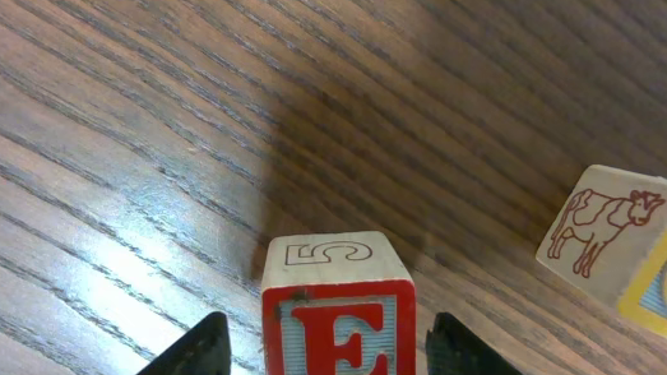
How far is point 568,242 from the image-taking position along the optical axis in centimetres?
10.4

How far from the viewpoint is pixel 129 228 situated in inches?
4.09

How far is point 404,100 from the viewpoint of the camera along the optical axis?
10.2 cm

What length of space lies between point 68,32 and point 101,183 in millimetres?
36

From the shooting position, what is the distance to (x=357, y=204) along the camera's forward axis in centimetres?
10.7

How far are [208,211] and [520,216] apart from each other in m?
0.082

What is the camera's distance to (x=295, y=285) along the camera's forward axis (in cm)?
7.9

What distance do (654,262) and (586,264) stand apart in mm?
14

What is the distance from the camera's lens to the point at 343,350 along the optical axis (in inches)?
3.21

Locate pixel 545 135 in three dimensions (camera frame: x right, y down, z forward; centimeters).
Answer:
(5.4, -1.3, 10.7)

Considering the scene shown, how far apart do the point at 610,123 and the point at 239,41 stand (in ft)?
0.315

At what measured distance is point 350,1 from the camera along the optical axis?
97mm

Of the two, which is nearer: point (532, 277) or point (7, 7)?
point (7, 7)

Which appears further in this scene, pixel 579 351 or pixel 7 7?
pixel 579 351

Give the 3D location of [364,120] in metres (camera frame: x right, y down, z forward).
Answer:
(0.007, -0.017, 0.103)

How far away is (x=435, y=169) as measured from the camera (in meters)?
0.107

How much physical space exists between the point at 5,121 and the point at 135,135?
31 mm

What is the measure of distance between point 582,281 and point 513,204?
25 millimetres

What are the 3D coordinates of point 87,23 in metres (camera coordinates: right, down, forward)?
(-0.057, -0.038, 0.094)

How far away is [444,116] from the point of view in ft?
0.342
